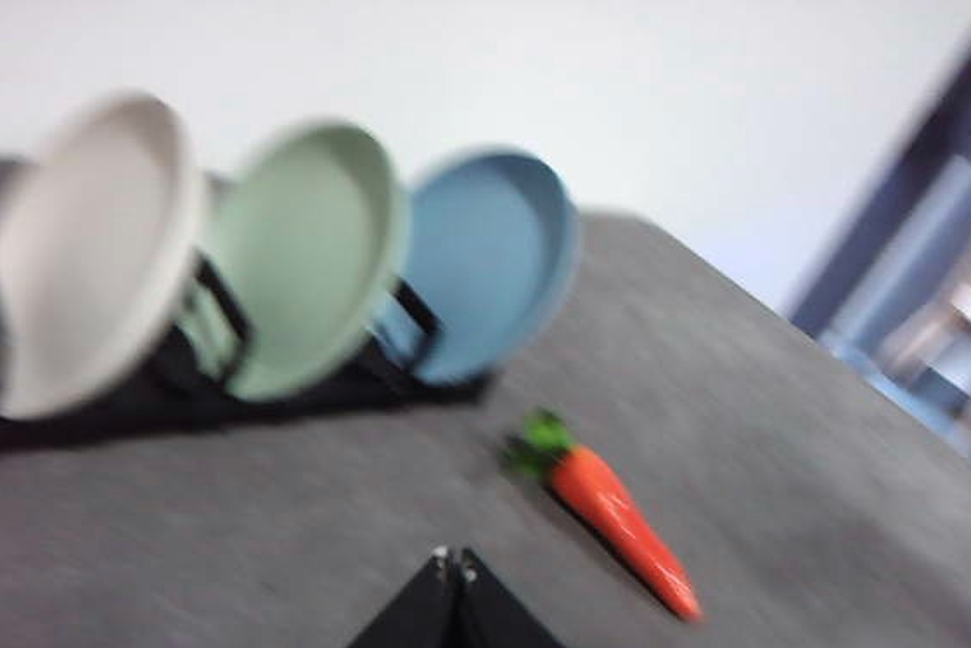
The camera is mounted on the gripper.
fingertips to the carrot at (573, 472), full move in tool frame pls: right by 85 millimetres, down by 160 millimetres, forward by 393 millimetres
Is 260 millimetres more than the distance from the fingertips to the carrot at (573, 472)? no
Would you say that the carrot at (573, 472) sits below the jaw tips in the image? no
